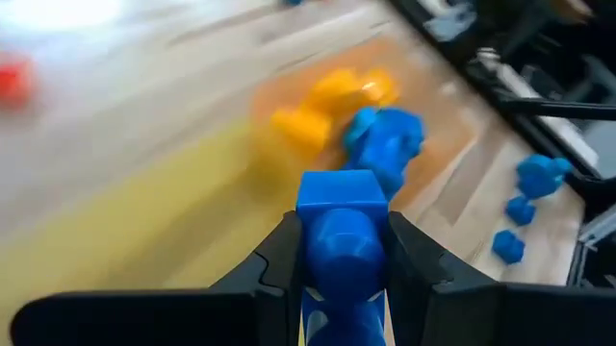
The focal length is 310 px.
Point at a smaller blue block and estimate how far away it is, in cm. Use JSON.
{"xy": [507, 245], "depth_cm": 41.6}
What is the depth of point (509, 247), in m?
0.415
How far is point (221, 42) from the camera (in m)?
0.401
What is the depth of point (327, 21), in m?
0.513
